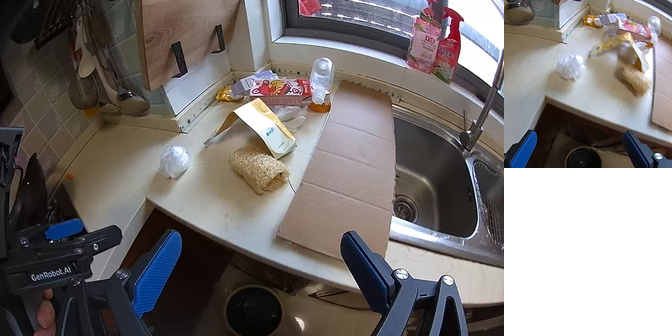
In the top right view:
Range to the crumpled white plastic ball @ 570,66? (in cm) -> 31.3 centimeters.
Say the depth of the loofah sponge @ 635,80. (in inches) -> 12.9 inches.
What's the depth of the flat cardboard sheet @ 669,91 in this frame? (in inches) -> 14.4 inches.
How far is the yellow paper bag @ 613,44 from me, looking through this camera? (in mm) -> 354 millimeters.
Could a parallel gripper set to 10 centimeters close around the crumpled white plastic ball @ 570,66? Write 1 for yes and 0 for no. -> 1
